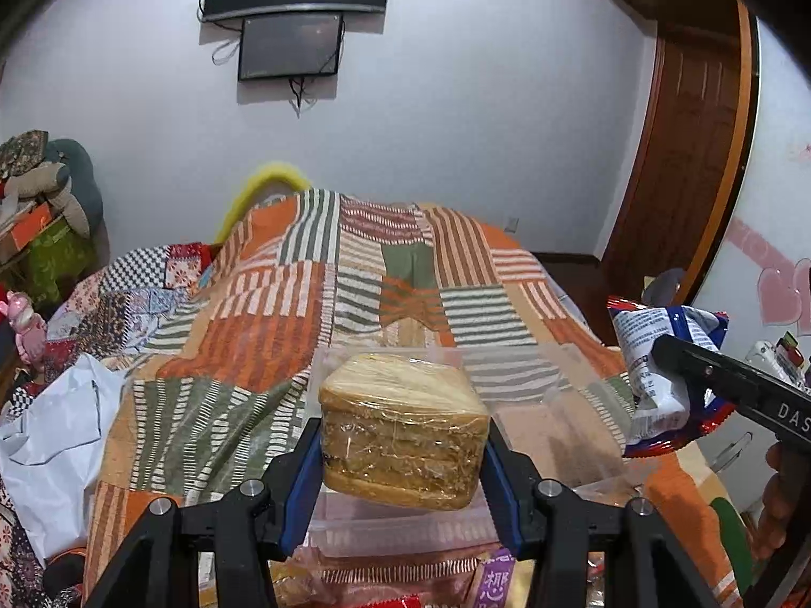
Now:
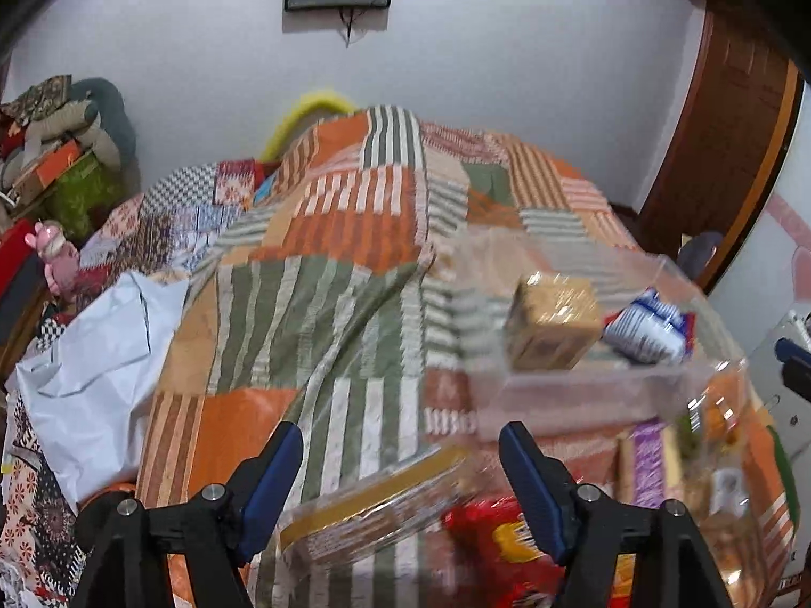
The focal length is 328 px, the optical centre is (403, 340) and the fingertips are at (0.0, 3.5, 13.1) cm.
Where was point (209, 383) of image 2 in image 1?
[131, 480]
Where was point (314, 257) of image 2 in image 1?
[203, 379]
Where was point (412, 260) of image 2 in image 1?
[294, 374]
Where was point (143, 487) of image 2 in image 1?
[88, 557]
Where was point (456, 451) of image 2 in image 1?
[282, 569]
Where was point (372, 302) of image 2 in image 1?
[243, 425]
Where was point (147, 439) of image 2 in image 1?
[91, 518]
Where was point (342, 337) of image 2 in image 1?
[215, 457]
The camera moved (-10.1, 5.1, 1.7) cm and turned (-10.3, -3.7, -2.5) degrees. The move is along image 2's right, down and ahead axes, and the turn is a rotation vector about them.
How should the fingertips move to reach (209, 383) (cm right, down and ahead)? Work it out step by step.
In image 1: (131, 480)
Lens distortion: too large to triangulate
Estimated depth ≈ 25.2 cm
Right of the camera ≈ -17.2 cm
Down from the camera ≈ 3.8 cm
Offset = (right, down, depth) − fingertips = (-17.2, 3.8, 25.2) − (0.0, 3.5, 13.1) = (-17.2, 0.3, 12.1) cm
Between the fingers? no
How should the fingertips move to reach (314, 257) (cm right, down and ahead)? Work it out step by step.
In image 1: (203, 379)
Lens distortion: too large to triangulate
Estimated depth ≈ 27.6 cm
Right of the camera ≈ -7.8 cm
Down from the camera ≈ -7.4 cm
Offset = (right, down, depth) − fingertips = (-7.8, -7.4, 27.6) − (0.0, 3.5, 13.1) = (-7.8, -10.9, 14.5) cm
Between the fingers? no
